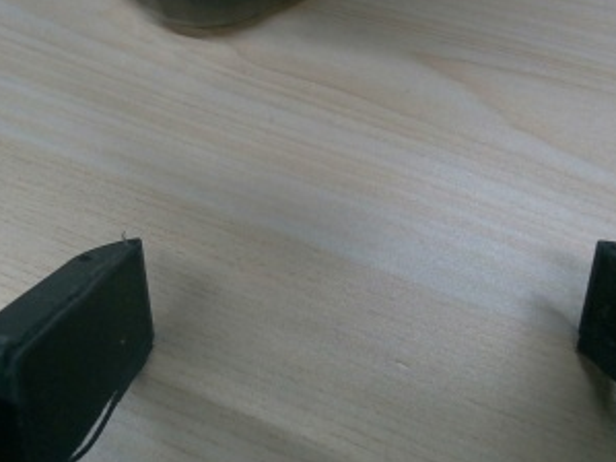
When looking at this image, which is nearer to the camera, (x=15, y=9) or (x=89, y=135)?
(x=89, y=135)

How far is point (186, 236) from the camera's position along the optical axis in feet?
0.359

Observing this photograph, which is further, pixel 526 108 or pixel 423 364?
pixel 526 108

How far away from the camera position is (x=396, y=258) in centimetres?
10.5

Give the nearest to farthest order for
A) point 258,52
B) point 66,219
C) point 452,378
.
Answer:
point 452,378 < point 66,219 < point 258,52

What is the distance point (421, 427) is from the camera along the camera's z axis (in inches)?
3.50

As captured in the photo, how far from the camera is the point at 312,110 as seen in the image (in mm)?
124

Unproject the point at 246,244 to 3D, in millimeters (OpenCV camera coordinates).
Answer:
(-15, 3, 108)

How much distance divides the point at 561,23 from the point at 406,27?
0.049m

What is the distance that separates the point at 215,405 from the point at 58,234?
0.189 feet

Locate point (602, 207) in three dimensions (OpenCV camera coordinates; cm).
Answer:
(7.3, -0.6, 10.8)

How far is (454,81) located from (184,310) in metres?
0.096

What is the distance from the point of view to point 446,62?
0.130m

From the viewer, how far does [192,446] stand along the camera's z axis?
0.089 m

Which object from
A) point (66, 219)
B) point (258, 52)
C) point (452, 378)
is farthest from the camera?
point (258, 52)

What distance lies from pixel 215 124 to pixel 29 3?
0.277 feet

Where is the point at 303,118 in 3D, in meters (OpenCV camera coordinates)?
(-0.001, -0.031, 0.123)

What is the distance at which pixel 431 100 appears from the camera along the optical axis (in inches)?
4.90

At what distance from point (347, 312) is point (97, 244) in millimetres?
62

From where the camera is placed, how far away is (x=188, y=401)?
3.66 inches

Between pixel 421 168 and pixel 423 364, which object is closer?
pixel 423 364

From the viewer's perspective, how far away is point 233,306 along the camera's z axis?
0.332 ft
